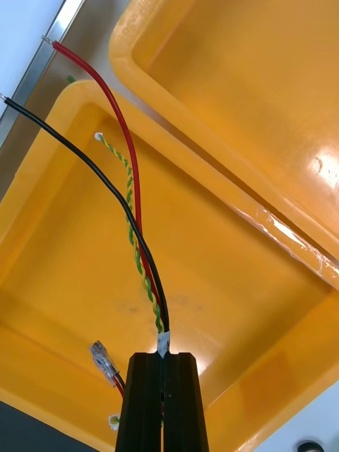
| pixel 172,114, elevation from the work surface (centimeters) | 6.5 |
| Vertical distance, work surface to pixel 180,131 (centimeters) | 6.0 |
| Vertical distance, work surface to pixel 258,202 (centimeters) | 6.5 |
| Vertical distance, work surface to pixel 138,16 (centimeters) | 6.7 |
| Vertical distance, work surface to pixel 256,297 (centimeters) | 0.0 |
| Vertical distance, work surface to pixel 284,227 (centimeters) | 6.7 |
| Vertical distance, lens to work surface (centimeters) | 27.3 |
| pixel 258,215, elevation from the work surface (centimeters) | 6.7 |
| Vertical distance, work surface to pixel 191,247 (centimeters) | 0.0 |
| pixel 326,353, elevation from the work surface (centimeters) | 5.2 |
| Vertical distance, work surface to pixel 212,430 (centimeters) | 3.0 |
